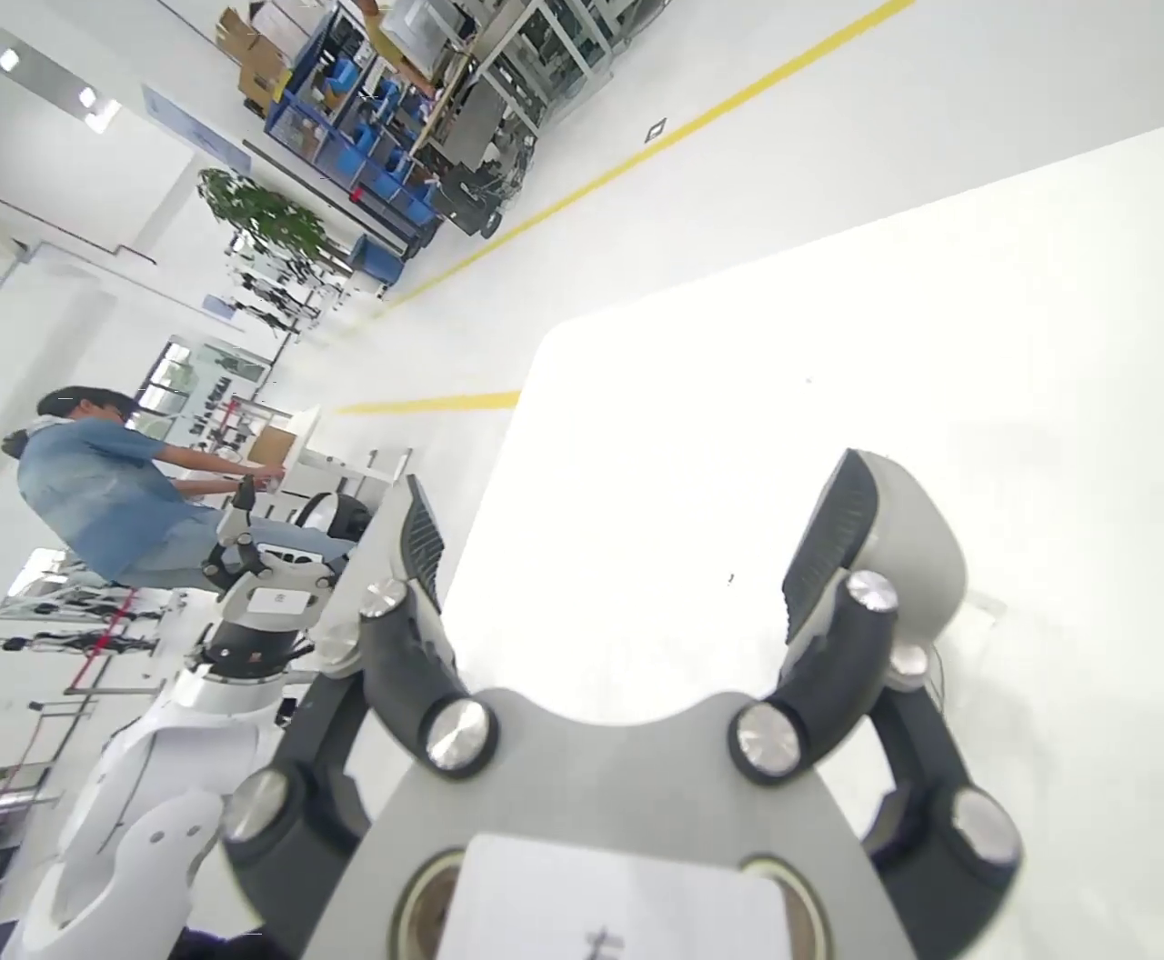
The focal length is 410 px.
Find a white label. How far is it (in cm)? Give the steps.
Location: (527, 898)
Opposite edges: (455, 897), (781, 897)
Size in pixels = 781 - 455 = 326 px
True size: about 3.5 cm
Depth = focal length * true size / size in pixels = 410 * 3.5 / 326 = 4.4 cm
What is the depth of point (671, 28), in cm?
259.4
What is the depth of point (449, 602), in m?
0.648
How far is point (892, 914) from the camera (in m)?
0.046
